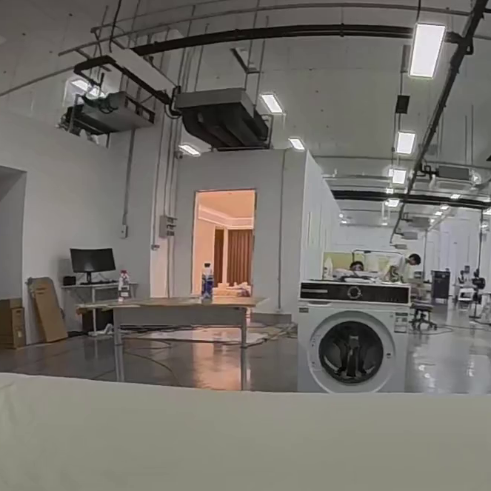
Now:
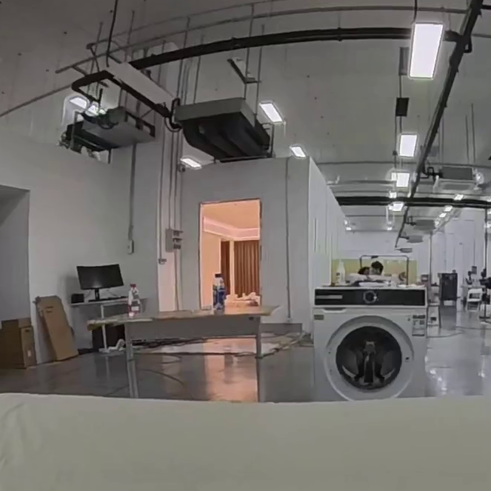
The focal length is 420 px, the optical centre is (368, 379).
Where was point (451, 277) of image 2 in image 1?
[444, 275]
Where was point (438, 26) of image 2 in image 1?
[440, 27]
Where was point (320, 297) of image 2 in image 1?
[306, 290]
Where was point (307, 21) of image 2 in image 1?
[312, 14]
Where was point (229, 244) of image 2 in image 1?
[223, 232]
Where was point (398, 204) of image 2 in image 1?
[393, 200]
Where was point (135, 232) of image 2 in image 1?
[129, 217]
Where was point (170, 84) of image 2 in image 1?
[172, 72]
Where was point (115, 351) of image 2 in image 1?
[103, 335]
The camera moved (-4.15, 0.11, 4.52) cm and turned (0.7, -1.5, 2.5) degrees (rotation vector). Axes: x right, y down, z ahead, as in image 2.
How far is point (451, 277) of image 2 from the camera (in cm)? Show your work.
Match in image 1: (444, 275)
Lens distortion: small
Corrected for the turn = (444, 275) rotated by (-0.7, 1.5, -2.5) degrees = (451, 276)
Disparity in y = 276 − 277 = -1 px, too small to triangulate
Depth by eye ≈ 758.4 cm
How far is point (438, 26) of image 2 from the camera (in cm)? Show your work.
Match in image 1: (440, 27)
Lens distortion: too large to triangulate
Depth by eye ≈ 298.9 cm
